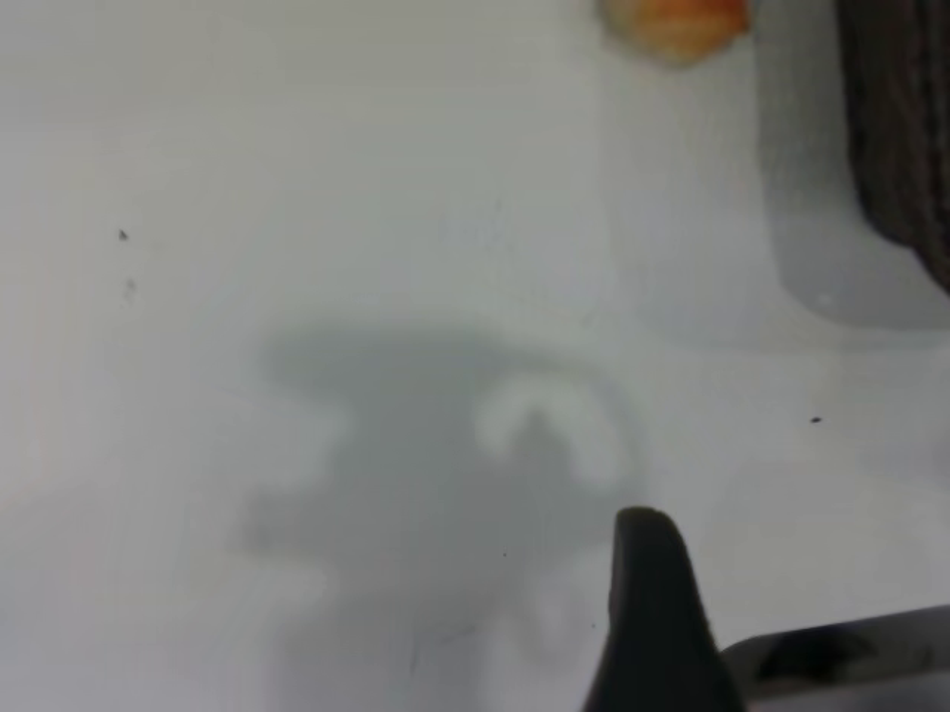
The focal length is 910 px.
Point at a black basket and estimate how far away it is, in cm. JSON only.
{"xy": [900, 134], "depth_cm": 30.5}
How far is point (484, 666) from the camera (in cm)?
38.1
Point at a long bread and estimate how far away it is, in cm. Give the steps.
Pixel: (676, 24)
Edges: (615, 32), (742, 32)
Size in the image = 742 − 615 = 127 px
Real size ≈ 5.2 cm
Distance = focal length × real size / size in the image = 910 × 5.2 / 127 = 37.3 cm
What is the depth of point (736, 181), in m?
0.39
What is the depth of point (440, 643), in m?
0.38
